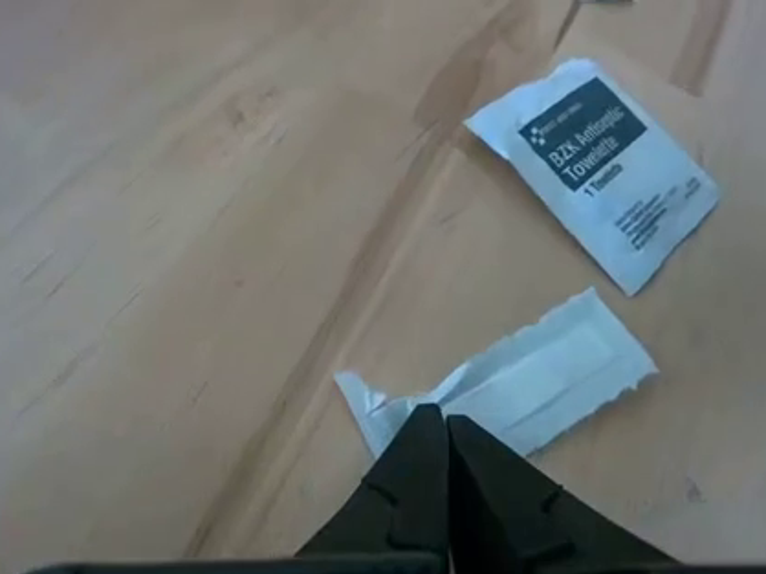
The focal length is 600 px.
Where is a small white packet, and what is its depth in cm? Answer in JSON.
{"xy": [600, 162], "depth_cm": 12.8}
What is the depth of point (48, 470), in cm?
8.6
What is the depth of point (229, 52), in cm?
11.8
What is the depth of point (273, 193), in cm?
11.0
